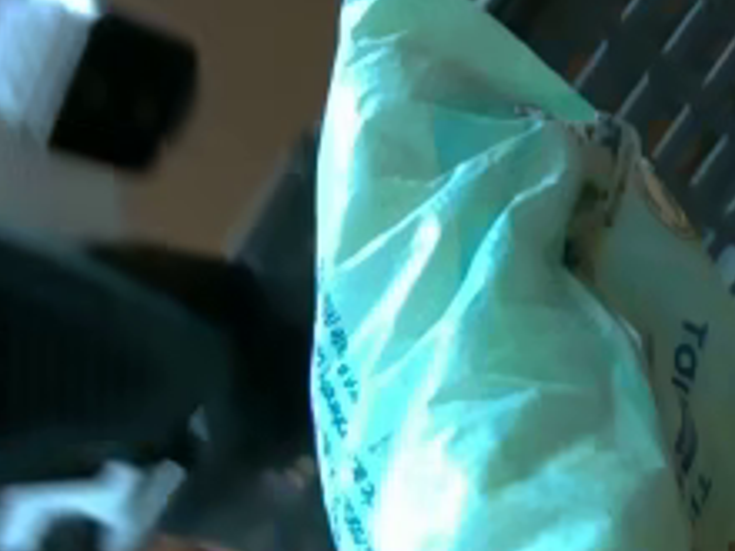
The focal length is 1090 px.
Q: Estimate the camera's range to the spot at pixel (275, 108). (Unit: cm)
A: The depth is 92.2 centimetres.
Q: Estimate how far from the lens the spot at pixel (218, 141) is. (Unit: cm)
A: Depth: 93.7 centimetres.
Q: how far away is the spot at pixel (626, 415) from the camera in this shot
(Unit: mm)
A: Approximately 80 millimetres.
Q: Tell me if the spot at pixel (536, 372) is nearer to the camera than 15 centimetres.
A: yes
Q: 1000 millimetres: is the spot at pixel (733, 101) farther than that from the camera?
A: no
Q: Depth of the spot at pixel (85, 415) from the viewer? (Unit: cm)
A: It's 24.4 centimetres away.
